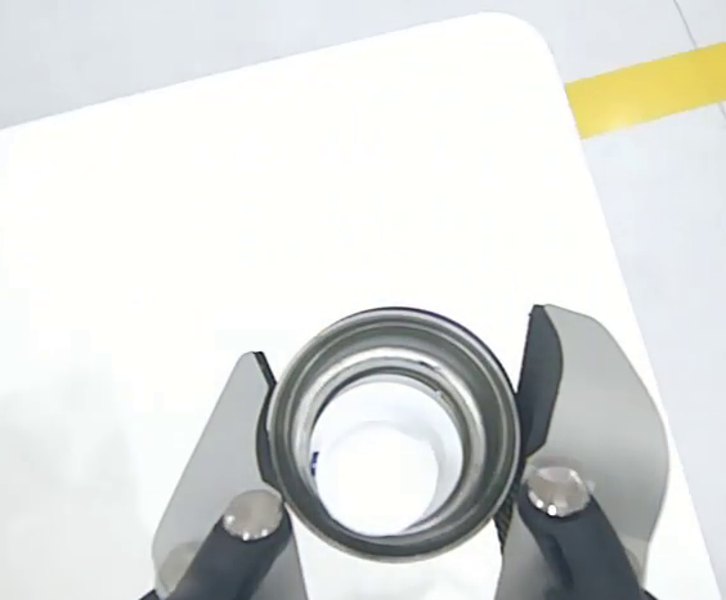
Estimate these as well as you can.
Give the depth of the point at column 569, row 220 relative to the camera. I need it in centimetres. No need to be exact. The depth of the point at column 569, row 220 is 28 centimetres.
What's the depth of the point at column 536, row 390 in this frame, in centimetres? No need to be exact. Measured from the camera, the point at column 536, row 390 is 10 centimetres away.
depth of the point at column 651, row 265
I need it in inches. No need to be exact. The depth of the point at column 651, row 265 is 36 inches.
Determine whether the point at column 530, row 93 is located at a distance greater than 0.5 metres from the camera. no
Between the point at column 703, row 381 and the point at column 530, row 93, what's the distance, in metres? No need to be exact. The point at column 703, row 381 and the point at column 530, row 93 sit about 0.75 metres from each other.
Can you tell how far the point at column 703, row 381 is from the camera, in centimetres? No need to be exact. Along the camera's viewing axis, the point at column 703, row 381 is 87 centimetres out.
